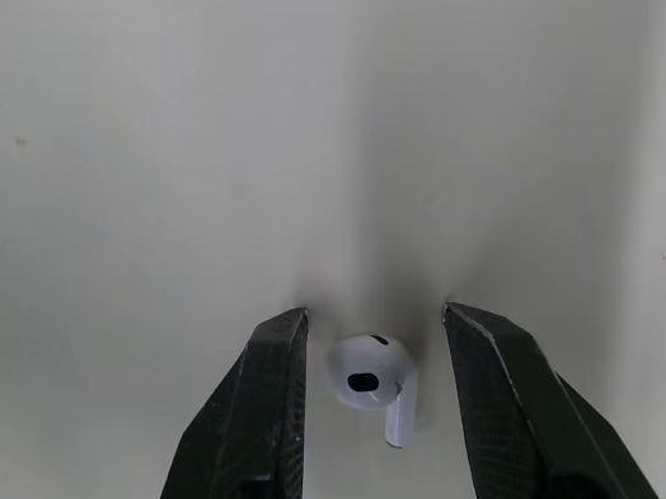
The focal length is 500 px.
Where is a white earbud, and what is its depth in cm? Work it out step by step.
Location: (370, 366)
Edge pixels: (338, 343), (414, 411)
Span in the image = √((414 - 338)² + (411 - 343)²) = 102 px
Actual span ≈ 2.3 cm
Depth = focal length · actual span / span in the image = 500 · 2.3 / 102 = 11.3 cm
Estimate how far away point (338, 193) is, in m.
0.093
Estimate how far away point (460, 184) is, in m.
0.090
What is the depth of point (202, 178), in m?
0.095
